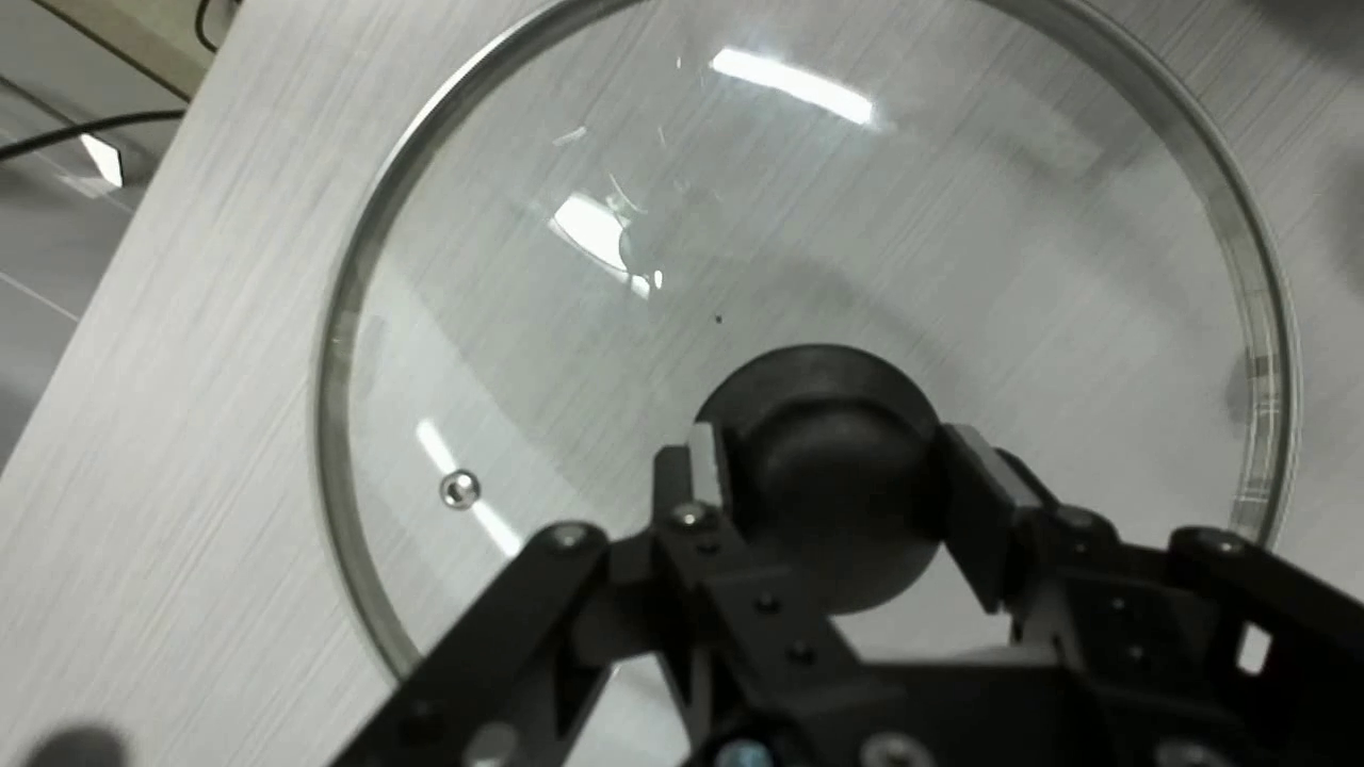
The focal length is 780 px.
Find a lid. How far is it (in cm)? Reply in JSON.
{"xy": [708, 182], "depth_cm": 27.7}
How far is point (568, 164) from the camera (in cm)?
27.4
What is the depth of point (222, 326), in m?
0.289
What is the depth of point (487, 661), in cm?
9.3
